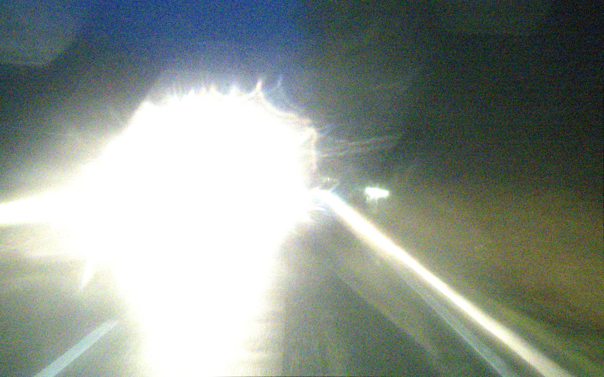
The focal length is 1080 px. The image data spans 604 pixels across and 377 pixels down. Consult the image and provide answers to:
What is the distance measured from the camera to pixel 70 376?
830 cm

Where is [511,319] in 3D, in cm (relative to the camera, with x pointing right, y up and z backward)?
(212, -135, -1083)

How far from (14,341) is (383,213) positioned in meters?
24.7

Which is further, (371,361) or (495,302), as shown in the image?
(495,302)

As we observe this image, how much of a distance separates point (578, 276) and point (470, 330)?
10.5 feet

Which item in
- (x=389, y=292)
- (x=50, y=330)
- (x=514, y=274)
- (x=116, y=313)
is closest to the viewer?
(x=50, y=330)

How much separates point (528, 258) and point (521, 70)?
1430 cm

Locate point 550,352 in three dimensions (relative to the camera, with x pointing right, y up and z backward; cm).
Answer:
(208, -139, -896)

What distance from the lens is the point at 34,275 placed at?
53.1 ft

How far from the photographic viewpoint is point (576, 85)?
24.6 metres

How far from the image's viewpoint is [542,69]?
28124mm

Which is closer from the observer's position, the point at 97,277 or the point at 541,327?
the point at 541,327

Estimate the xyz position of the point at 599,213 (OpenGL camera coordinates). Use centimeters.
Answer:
(456, -44, -1644)

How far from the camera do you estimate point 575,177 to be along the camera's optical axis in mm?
20380

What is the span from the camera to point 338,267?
18.4 meters

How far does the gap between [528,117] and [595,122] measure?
26.3 feet

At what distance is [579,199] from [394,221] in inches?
611

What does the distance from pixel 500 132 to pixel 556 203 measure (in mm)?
15766

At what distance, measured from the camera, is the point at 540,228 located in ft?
61.0

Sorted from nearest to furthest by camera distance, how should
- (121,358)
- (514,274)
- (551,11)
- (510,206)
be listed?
(121,358) → (514,274) → (510,206) → (551,11)

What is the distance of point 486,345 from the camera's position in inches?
390

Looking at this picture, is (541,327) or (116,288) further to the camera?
(116,288)

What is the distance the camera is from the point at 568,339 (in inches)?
400
